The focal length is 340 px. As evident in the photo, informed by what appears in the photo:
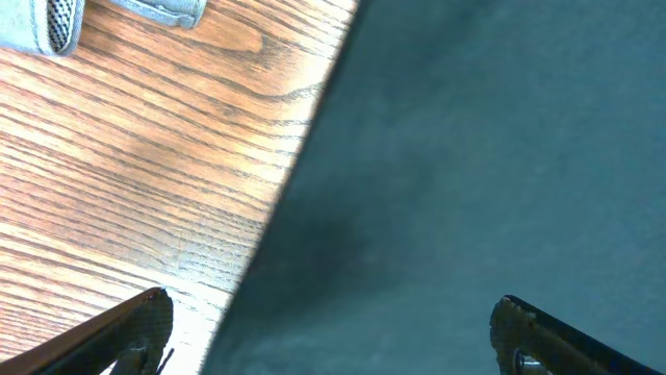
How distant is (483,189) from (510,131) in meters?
0.032

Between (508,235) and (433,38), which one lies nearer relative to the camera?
(433,38)

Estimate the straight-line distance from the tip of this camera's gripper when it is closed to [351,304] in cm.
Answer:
9.2

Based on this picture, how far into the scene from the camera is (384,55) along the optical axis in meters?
0.158

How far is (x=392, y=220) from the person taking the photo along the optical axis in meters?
0.175

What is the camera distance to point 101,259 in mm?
160

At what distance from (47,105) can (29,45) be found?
56mm

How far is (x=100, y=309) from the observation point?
0.542 ft

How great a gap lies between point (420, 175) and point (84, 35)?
0.163 metres

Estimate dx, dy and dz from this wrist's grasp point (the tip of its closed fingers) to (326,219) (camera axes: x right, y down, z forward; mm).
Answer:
(-3, -18, 75)

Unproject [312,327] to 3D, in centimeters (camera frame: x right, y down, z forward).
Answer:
(-1.2, 7.5, 18.2)

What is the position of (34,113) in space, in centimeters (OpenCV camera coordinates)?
(-12.9, -3.3, 14.4)

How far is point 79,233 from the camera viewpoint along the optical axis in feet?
0.514

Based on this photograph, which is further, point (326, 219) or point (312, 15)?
point (326, 219)

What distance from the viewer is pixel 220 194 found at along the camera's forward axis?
0.529 feet

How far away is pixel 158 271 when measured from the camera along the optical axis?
16.5 cm

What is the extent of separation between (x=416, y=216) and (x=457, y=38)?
0.089 metres

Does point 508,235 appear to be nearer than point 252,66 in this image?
No

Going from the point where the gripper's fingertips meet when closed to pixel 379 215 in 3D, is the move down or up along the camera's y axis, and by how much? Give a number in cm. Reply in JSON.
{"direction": "up", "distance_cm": 2.0}

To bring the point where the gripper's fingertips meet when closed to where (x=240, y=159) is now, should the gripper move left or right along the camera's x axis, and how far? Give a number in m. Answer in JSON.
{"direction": "left", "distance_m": 0.043}

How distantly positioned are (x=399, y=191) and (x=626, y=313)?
0.166 meters

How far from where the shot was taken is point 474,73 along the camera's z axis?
16.5cm

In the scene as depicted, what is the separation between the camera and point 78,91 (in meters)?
0.145

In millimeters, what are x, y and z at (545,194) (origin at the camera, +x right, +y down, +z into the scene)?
(114, 3, 181)

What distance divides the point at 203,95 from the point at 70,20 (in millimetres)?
52
